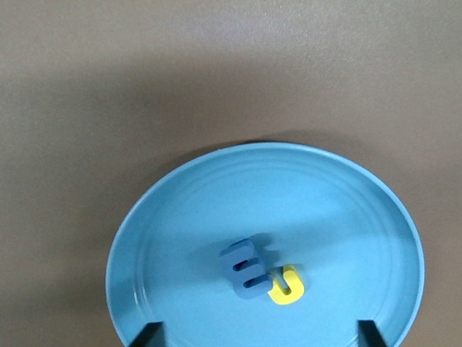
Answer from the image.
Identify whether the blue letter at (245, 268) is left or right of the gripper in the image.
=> left
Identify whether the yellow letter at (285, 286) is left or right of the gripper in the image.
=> right
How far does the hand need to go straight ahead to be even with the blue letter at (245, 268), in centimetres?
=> 6.0
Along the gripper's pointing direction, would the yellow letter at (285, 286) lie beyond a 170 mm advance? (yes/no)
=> no
